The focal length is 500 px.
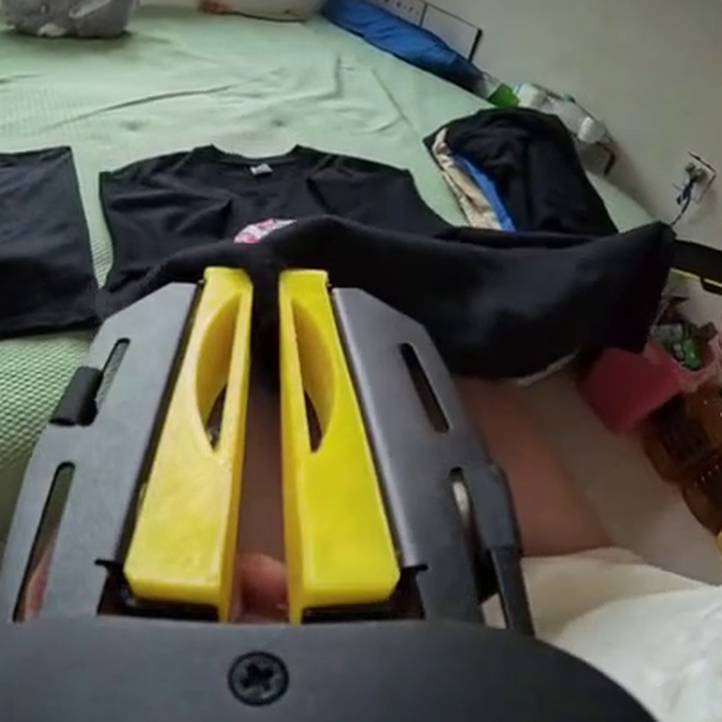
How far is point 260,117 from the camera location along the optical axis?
1.04 meters

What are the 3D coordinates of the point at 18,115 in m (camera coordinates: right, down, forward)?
(-0.706, -0.505, 0.798)

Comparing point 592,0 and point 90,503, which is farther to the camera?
point 592,0

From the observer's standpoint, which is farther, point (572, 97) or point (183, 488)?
point (572, 97)

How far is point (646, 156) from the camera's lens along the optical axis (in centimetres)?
142.8

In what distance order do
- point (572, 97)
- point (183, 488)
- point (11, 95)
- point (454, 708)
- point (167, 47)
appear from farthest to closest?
point (572, 97)
point (167, 47)
point (11, 95)
point (183, 488)
point (454, 708)

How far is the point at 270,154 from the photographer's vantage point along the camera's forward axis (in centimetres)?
92.6

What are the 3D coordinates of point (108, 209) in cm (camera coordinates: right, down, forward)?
(-38.3, -22.7, 67.3)

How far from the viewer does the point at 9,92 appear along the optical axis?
85.4 cm

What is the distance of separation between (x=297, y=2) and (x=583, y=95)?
4.432 ft

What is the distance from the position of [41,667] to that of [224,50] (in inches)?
67.53

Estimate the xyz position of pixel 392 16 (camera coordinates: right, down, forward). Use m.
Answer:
(0.183, -1.436, 1.814)

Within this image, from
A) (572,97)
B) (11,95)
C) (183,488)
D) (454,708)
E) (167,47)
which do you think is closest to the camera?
(454,708)

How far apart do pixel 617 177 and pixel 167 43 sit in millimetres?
1568

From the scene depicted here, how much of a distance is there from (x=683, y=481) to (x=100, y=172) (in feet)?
5.98

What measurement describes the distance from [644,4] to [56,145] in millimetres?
1737

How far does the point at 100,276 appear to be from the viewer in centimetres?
60.2

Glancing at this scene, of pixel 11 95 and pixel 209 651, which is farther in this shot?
pixel 11 95

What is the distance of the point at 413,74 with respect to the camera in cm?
162.9

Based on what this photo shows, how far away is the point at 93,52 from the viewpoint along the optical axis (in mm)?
1138

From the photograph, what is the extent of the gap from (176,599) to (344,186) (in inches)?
34.83

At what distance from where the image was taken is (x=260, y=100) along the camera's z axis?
3.613 feet

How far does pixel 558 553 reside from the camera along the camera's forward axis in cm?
49.6
